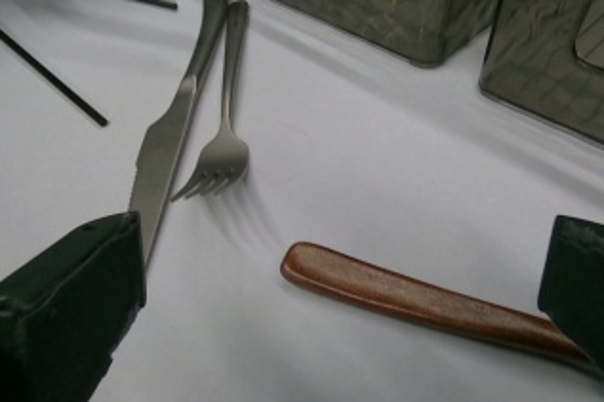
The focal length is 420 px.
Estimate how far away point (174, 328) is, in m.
0.139
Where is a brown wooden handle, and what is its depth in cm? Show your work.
Pixel: (414, 300)
Edge pixels: (428, 324), (440, 288)
Apparent size = sqrt((440 - 428)^2 + (324 - 288)^2) = 38 px
True size ≈ 1.2 cm
Distance from the camera = focal length * true size / apparent size = 420 * 1.2 / 38 = 13.3 cm
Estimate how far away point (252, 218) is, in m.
0.165
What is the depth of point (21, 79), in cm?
25.3
